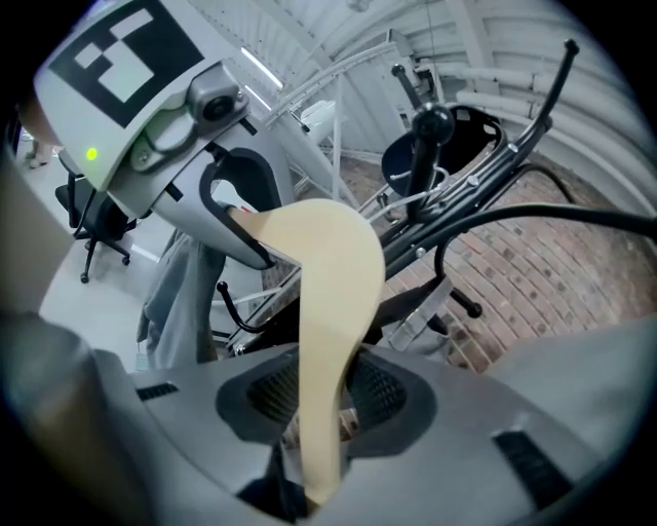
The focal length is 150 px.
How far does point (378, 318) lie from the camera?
0.20m

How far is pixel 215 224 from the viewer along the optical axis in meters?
0.09

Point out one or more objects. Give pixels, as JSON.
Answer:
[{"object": "hanger", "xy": [341, 267]}]

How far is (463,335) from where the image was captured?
1.298 ft

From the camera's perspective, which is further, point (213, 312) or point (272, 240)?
point (213, 312)

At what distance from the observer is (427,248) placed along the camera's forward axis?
0.14 meters

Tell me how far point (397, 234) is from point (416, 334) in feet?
0.34

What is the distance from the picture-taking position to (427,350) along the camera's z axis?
131mm

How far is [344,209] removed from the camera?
93mm

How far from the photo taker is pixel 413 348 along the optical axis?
0.13 m

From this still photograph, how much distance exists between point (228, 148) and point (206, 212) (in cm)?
4.4

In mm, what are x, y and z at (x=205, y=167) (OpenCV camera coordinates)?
(-78, -60, 73)

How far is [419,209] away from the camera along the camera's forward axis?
130 mm

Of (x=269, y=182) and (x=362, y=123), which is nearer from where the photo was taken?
(x=269, y=182)

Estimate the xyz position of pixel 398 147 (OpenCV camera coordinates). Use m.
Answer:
(0.102, -0.170, 0.186)

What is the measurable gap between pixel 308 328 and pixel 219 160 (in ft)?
0.43

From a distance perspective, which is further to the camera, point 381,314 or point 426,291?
point 381,314

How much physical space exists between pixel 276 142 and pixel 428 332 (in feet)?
0.72
